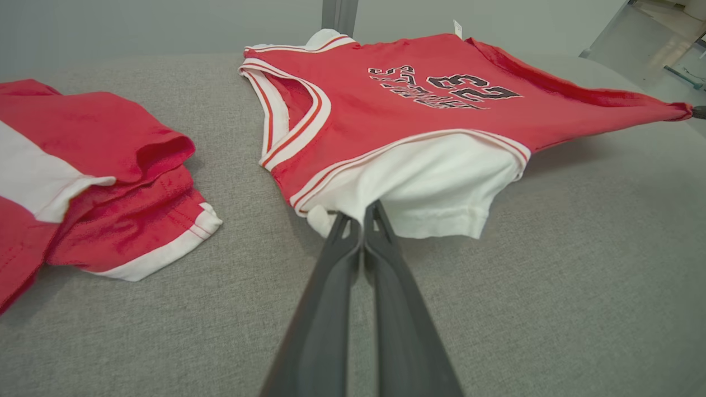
1. Looking at this photo, what's the depth of the jersey at (442, 102)?
A: 28 centimeters
B: 17 centimeters
A
2. Please report the distance between the lens and pixel (198, 11).
A: 100 centimeters
B: 51 centimeters
C: 26 centimeters
B
3. need distance pixel (259, 54) to the jersey at (442, 102)
A: 21 centimeters
B: 41 centimeters
C: 79 centimeters
A
4. What distance is pixel (259, 54) from the camera at?
A: 5 centimeters
B: 31 centimeters
C: 9 centimeters
D: 16 centimeters
B
5. What's the as-the-crow-flies distance from pixel (625, 319) to pixel (151, 292)?
A: 35 centimeters
B: 24 centimeters
A
6. Which one's nearer, pixel (78, 107) or pixel (174, 313)?
A: pixel (174, 313)
B: pixel (78, 107)
A
7. what is distance between pixel (198, 11) and pixel (174, 313)
A: 130 centimeters
B: 60 centimeters
B
